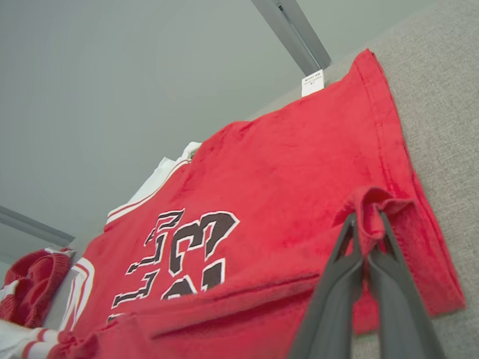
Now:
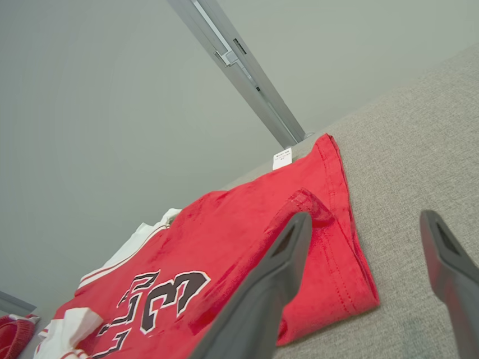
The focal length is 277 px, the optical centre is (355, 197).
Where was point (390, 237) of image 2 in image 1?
[461, 181]
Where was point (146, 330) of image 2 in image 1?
[173, 272]
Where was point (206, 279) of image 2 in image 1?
[235, 221]
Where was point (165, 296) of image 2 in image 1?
[191, 237]
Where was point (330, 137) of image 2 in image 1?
[371, 54]
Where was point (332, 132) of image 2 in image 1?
[372, 48]
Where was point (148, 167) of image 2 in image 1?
[164, 97]
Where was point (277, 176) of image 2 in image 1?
[307, 104]
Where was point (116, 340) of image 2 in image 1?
[146, 280]
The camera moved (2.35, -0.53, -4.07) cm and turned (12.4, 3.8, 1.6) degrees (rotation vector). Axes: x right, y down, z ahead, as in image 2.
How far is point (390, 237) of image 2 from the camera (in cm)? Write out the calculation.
Match in image 1: (461, 181)
Lens distortion: small
Without the rotation = (461, 181) rotated by (-12.4, -3.8, -1.6) degrees = (442, 238)
Disparity in x = 442 - 390 = 52 px
Pixels from centre = 442 - 355 = 87 px
Depth = (focal length · move right - pixels from centre · move ahead) / disparity = (277 · 2.35 - 87 · (-4.07)) / 52 = (650.95 - (-354.09)) / 52 = 1005.04 / 52 = 19.3 cm
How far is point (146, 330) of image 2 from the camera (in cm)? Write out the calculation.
Match in image 1: (173, 272)
Lens distortion: too large to triangulate
Estimated depth ≈ 22.4 cm
